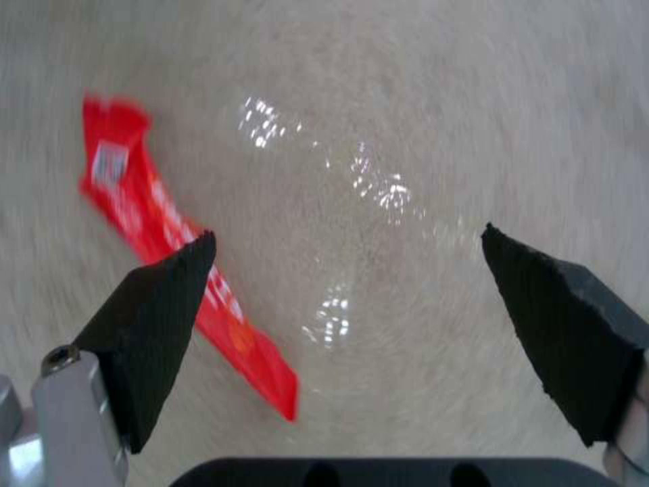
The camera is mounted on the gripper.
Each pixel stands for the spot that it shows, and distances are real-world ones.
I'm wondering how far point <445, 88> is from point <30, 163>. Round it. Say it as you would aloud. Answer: Thirty-nine centimetres.
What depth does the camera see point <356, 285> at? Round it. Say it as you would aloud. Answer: Thirty-one centimetres.
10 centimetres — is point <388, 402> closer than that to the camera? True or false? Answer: False.
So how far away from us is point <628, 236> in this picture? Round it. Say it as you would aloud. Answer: Forty-seven centimetres.
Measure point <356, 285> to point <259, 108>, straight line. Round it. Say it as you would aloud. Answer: Fifteen centimetres.
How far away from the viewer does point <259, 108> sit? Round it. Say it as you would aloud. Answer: Thirty centimetres.
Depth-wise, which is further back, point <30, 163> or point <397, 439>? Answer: Point <397, 439>.
